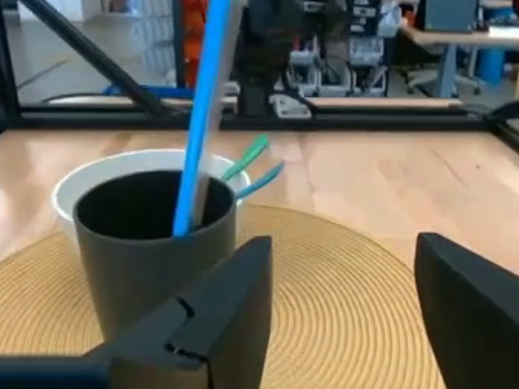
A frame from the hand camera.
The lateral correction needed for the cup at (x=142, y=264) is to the left.
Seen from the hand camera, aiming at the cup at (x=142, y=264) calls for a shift down.
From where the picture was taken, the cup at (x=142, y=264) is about 8.1 inches away.
